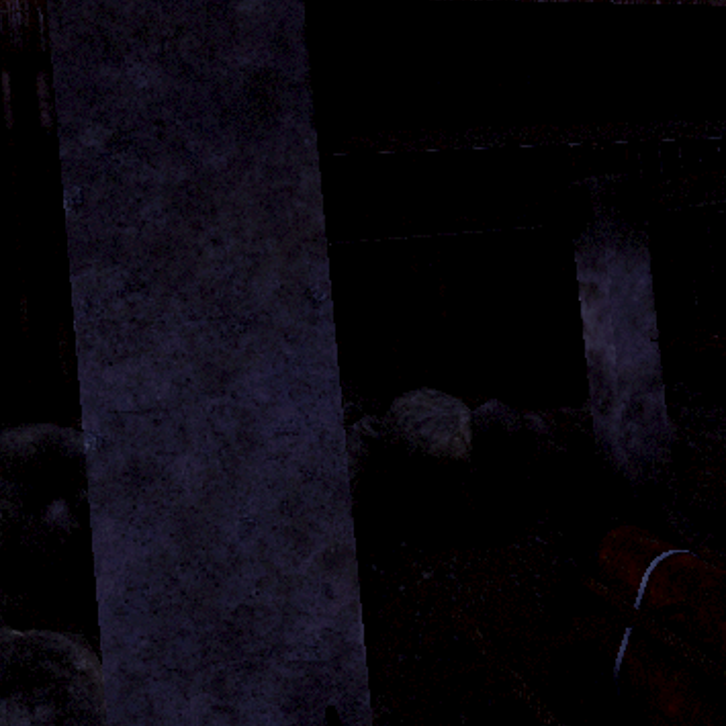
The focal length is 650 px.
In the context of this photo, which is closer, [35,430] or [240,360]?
[240,360]

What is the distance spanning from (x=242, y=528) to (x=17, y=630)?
4.77 meters

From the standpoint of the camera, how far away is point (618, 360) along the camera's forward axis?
303 inches

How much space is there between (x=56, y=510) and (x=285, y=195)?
21.4ft

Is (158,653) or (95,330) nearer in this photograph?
(95,330)

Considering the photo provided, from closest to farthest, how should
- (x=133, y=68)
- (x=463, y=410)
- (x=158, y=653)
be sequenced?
1. (x=133, y=68)
2. (x=158, y=653)
3. (x=463, y=410)

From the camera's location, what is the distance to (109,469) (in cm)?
155

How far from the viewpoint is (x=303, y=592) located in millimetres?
1705

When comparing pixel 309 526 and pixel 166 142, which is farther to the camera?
pixel 309 526

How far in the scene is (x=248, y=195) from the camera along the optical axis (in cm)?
157

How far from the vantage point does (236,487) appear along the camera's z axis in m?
1.63

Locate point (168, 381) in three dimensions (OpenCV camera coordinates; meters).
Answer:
(-0.46, 0.04, 1.57)

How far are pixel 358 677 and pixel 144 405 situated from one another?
0.86 m

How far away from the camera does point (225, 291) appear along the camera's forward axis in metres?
1.58

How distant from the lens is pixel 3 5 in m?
11.7

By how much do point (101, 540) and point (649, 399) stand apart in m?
7.44

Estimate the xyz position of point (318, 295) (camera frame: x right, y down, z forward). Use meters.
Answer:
(-0.11, -0.17, 1.64)

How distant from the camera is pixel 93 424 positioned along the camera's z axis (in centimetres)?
153

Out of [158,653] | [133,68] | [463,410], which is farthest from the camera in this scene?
[463,410]

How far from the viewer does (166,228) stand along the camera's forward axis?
1526mm

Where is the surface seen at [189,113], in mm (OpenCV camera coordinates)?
(-422, -603, 1508)

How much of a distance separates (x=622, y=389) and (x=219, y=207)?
23.3 ft

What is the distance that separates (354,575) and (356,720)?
1.15 feet
